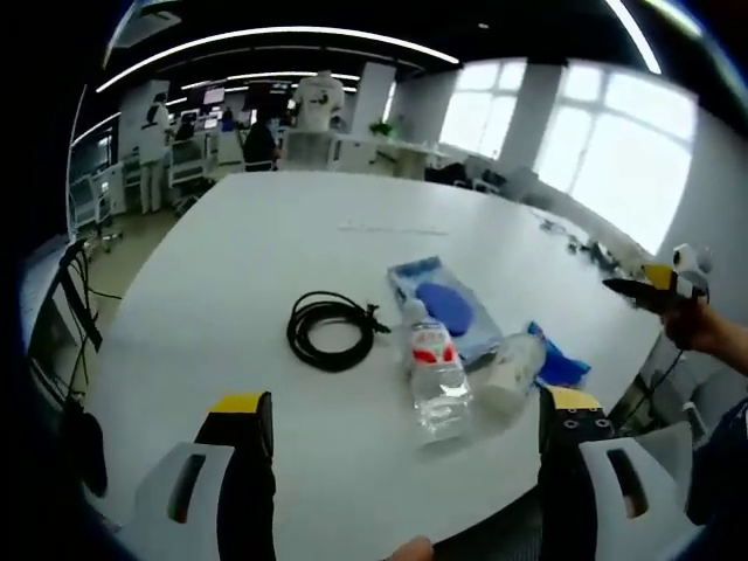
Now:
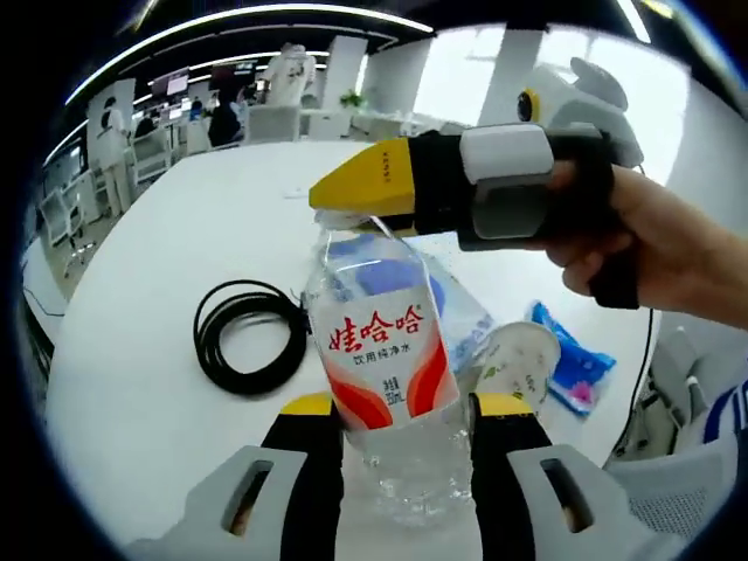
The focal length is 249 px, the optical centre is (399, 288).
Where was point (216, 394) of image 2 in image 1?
[303, 368]
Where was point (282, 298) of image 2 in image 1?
[355, 308]
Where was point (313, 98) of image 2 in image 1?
[342, 122]
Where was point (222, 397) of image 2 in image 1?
[308, 371]
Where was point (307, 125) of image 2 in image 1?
[338, 151]
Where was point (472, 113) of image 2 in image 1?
[495, 147]
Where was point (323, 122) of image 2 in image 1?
[354, 149]
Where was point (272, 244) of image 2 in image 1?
[336, 267]
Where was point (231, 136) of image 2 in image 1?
[267, 154]
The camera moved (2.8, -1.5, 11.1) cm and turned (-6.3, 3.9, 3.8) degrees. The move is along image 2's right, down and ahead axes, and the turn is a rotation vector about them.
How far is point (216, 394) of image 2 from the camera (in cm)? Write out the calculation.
Same point in image 1: (303, 368)
Lens distortion: too large to triangulate
Estimated depth: about 14.5 cm
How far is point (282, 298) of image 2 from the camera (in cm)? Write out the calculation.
Same point in image 1: (355, 308)
Lens distortion: too large to triangulate
Estimated depth: about 21.6 cm
